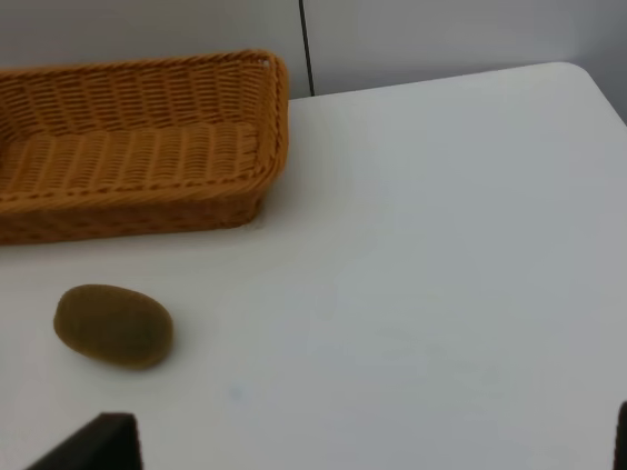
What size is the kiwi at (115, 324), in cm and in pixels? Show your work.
True span ≈ 7.5 cm
Edge pixels: (56, 308), (171, 341)
Span in the image = √((171 - 56)² + (341 - 308)²) = 120 px
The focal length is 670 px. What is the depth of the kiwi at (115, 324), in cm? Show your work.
Depth = focal length × true span / span in the image = 670 × 7.5 / 120 = 41.9 cm
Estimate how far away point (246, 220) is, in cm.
54.3
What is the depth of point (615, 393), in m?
0.417
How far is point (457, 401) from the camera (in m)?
0.422
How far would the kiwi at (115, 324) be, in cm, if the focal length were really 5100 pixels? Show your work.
Depth = focal length × true span / span in the image = 5100 × 7.5 / 120 = 318.8 cm
